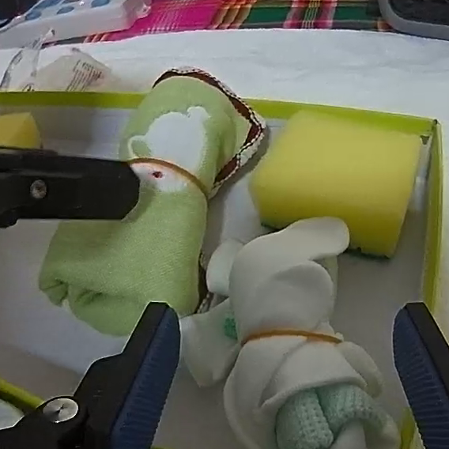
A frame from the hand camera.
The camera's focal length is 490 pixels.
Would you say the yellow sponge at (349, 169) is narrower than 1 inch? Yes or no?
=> No.
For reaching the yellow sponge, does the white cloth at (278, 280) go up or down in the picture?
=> up
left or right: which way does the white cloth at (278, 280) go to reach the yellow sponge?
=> right
